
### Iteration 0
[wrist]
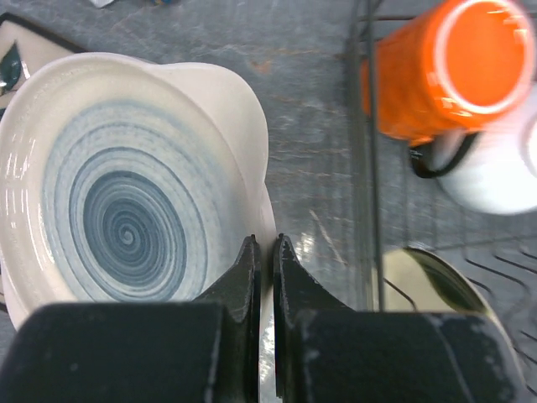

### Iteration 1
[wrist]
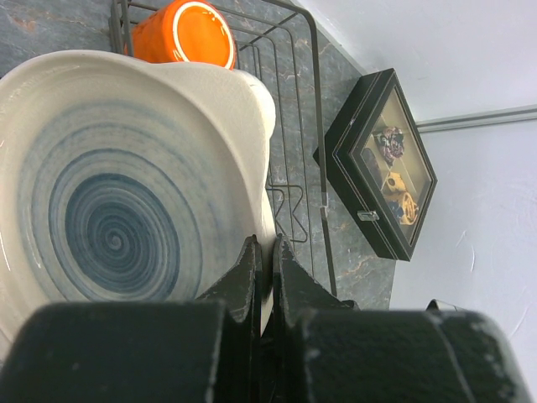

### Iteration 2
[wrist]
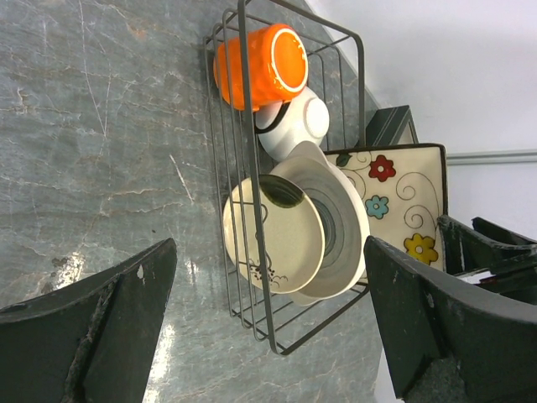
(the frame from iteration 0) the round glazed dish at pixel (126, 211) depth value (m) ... 0.17
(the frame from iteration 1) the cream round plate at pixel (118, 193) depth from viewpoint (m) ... 0.17
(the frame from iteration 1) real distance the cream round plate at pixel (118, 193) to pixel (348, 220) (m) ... 0.57
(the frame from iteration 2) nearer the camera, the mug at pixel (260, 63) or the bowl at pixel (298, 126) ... mug
